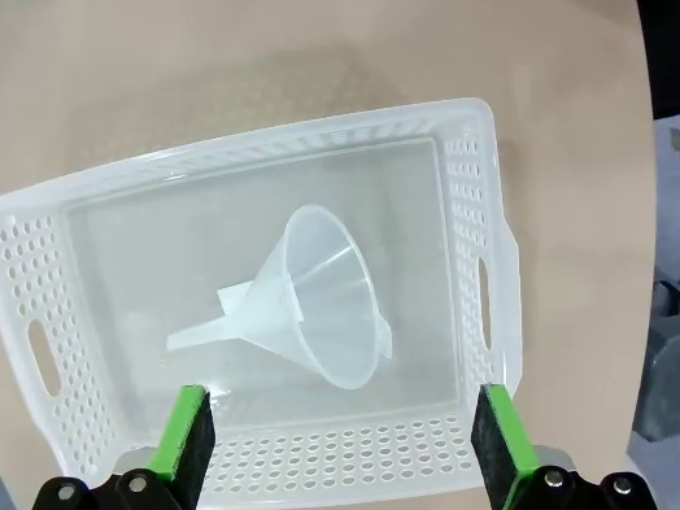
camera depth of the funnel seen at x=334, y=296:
30.3 cm.
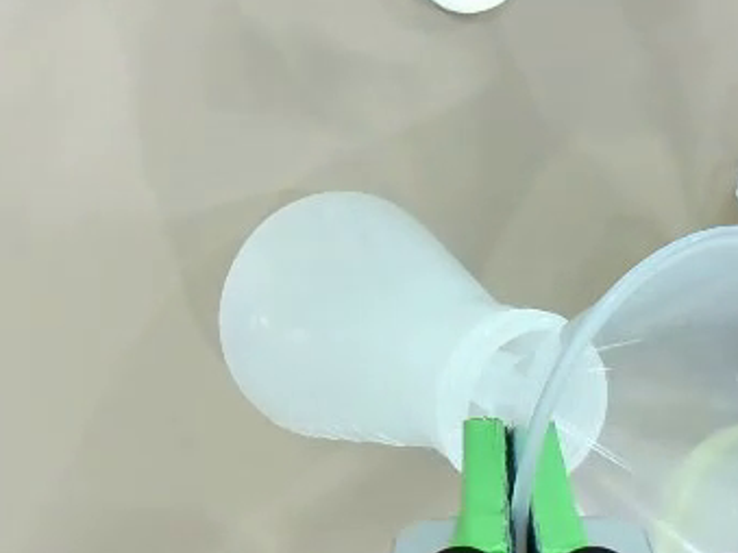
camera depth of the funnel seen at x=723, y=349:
16.2 cm.
